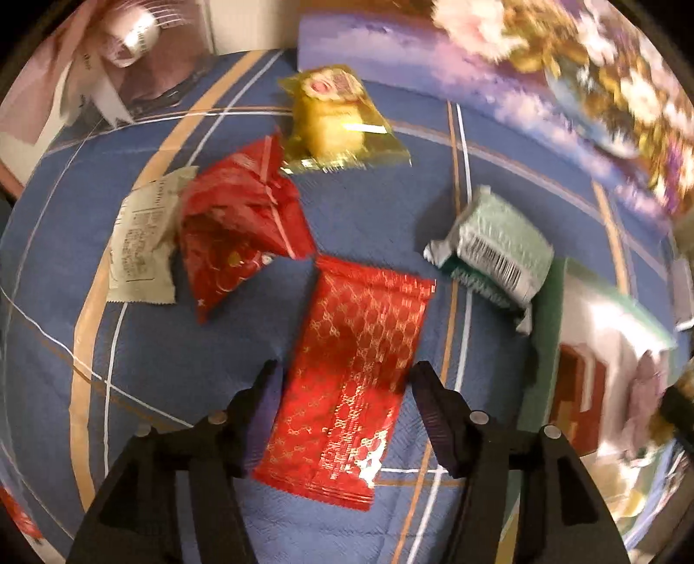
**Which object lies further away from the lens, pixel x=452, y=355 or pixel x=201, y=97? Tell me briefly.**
Farther: pixel x=201, y=97

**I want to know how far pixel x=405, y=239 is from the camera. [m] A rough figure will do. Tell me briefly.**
Roughly 0.14 m from the viewpoint.

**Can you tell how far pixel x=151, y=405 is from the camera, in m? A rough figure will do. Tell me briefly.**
The camera is 0.11 m from pixel x=151, y=405.

